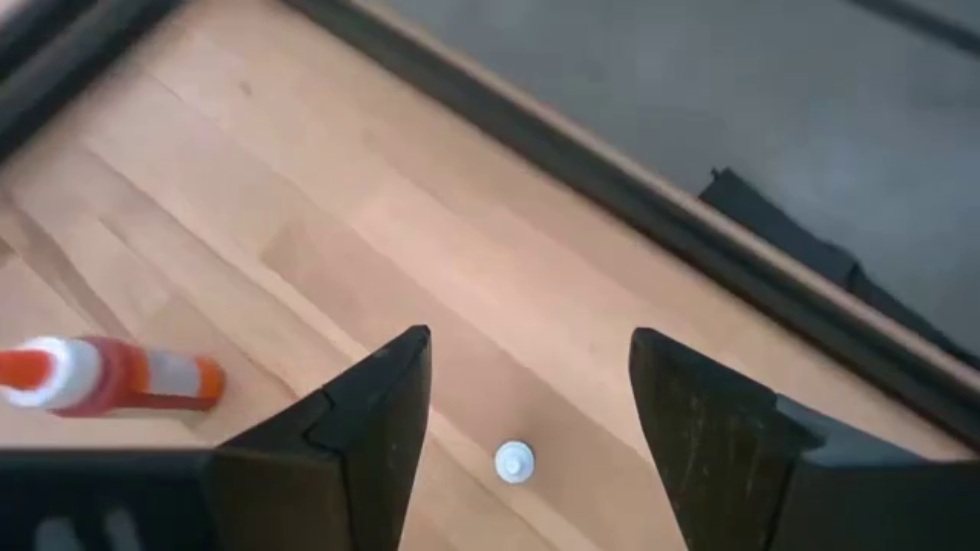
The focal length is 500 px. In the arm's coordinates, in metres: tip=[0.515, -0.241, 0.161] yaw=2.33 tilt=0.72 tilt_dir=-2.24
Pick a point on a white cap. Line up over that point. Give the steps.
White cap: at (515, 456)
Spot straight below the gripper: (549, 414)
Error right in the picture ~ -0.018 m
Error up in the picture ~ -0.020 m
Picture right, in the arm's axes = (cos(yaw), sin(yaw)) = (cos(2.33), sin(2.33)) = (-0.688, 0.725)
Picture up, in the arm's axes = (-sin(yaw), cos(yaw)) = (-0.725, -0.688)
Move = error right * picture right + error up * picture up = -0.018 * (-0.688, 0.725) + (-0.020) * (-0.725, -0.688) = (0.027, 0.001) m
New position = tip + move = (0.515, -0.241) + (0.027, 0.001) = (0.542, -0.240) m
Length of the move = sqrt(0.027**2 + 0.001**2) = 0.027 m
Lined up before moving (within 0.02 m)? 0.027 >= 0.02, so no
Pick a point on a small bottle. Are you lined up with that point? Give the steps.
Small bottle: at (80, 377)
Spot straight below the gripper: (549, 414)
Error right in the picture ~ -0.183 m
Error up in the picture ~ 0.009 m
Picture right, in the arm's axes = (cos(yaw), sin(yaw)) = (cos(2.33), sin(2.33)) = (-0.688, 0.725)
Picture up, in the arm's axes = (-sin(yaw), cos(yaw)) = (-0.725, -0.688)
Move = error right * picture right + error up * picture up = -0.183 * (-0.688, 0.725) + 0.009 * (-0.725, -0.688) = (0.119, -0.139) m
New position = tip + move = (0.515, -0.241) + (0.119, -0.139) = (0.634, -0.380) m
Length of the move = sqrt(0.119**2 + (-0.139)**2) = 0.183 m
Lined up (within 0.02 m)? 0.183 >= 0.02, so no
